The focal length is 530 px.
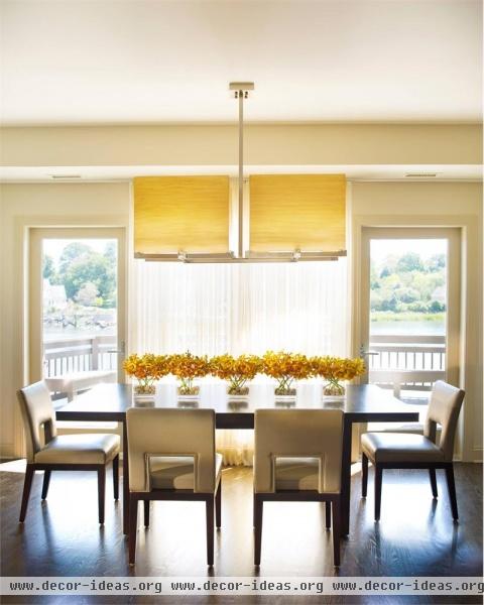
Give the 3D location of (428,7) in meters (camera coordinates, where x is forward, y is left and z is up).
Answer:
(2.48, -0.86, 1.37)

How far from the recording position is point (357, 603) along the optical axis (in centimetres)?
252

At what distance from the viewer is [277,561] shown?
113 inches

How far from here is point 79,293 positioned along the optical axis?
4953 millimetres

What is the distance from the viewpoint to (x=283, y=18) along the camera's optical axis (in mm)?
2594

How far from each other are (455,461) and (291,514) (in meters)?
1.96

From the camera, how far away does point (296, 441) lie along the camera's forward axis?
280cm

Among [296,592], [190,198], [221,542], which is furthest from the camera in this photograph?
[190,198]

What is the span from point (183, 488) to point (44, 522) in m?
1.14

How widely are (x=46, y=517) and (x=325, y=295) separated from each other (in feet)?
9.02

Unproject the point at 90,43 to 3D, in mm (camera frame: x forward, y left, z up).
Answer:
(2834, 805, 1373)

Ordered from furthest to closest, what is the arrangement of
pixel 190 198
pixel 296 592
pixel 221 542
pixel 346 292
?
pixel 346 292, pixel 190 198, pixel 221 542, pixel 296 592

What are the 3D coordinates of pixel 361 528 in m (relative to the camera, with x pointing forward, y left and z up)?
(3.32, -0.74, -1.41)

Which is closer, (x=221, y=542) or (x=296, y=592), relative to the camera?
(x=296, y=592)

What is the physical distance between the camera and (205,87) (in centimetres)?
342

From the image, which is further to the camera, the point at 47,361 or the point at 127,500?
the point at 47,361

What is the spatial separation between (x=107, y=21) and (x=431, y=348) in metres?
3.71

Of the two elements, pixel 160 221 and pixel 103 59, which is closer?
pixel 103 59

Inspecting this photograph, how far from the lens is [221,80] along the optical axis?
330 centimetres

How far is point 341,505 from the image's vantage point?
10.5 feet

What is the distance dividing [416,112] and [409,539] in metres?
2.88

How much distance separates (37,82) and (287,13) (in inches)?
66.3

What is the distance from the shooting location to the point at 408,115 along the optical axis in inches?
155
